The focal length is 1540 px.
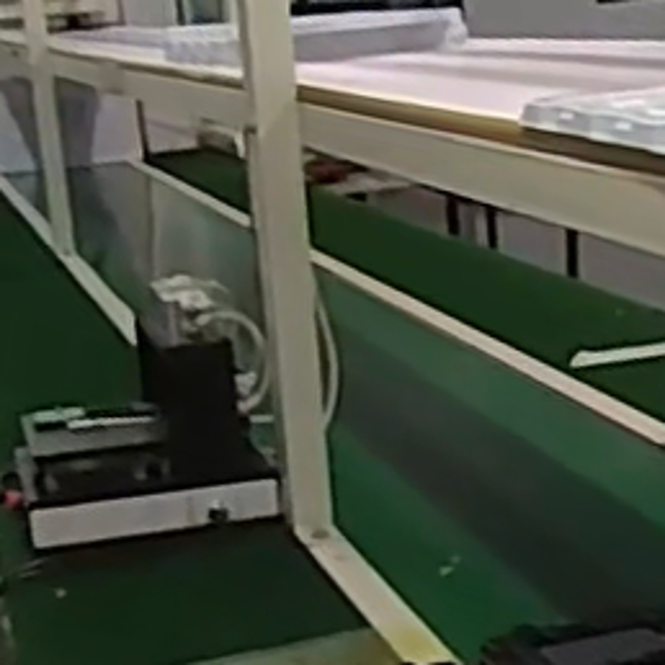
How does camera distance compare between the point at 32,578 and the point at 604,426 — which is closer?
the point at 32,578

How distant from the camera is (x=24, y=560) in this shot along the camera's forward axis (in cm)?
147.8

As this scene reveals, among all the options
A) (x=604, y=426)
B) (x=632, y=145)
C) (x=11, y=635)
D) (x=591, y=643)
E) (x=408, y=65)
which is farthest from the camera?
(x=604, y=426)

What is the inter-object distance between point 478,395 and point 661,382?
37.6 centimetres

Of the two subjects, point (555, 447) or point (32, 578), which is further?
point (555, 447)

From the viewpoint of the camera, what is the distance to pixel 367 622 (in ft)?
4.08

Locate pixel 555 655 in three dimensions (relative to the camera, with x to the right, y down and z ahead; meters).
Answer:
(0.141, 0.204, 0.956)

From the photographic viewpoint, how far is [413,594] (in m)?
1.33

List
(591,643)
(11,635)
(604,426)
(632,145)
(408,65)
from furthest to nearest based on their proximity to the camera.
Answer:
(604,426) > (408,65) > (11,635) > (591,643) > (632,145)

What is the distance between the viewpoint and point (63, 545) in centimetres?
147.7

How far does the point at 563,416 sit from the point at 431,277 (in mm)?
748

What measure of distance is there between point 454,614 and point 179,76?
0.85m

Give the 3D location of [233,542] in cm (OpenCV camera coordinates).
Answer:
(-9.6, 20.1, 146.5)

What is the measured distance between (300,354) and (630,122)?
27.87 inches

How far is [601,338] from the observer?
2189mm

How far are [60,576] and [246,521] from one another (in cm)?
18.7

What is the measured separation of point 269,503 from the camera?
5.028 feet

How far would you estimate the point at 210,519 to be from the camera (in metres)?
1.52

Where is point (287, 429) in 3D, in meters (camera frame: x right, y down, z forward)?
(-0.044, 0.095, 1.510)

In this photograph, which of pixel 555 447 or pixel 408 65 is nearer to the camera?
pixel 408 65

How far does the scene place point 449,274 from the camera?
2.44 metres

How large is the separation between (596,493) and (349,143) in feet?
1.64

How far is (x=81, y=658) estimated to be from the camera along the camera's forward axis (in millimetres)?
1314
